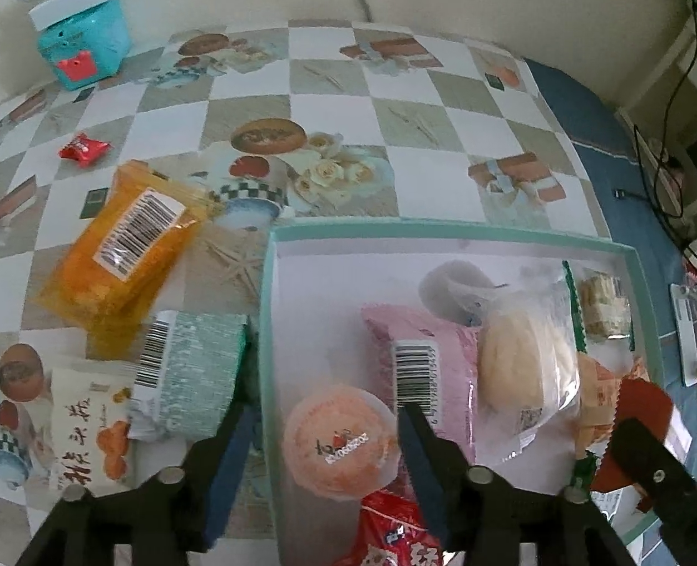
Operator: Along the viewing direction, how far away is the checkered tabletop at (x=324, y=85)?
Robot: Roughly 10.1 inches from the viewpoint.
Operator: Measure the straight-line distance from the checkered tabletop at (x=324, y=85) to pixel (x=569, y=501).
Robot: Straight line: 12.1 inches.
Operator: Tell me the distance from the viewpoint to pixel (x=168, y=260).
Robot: It's about 6.9 inches away.
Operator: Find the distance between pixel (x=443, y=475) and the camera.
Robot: Pixel (x=443, y=475) sits about 3.0 inches away.
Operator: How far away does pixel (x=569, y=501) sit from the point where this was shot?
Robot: It's about 2.3 inches away.
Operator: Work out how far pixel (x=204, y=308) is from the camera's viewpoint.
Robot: It's about 7.0 inches away.
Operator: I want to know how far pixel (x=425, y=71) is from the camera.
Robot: Around 11.3 inches.
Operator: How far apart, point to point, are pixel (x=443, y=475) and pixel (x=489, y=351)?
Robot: Just about 3.7 inches.
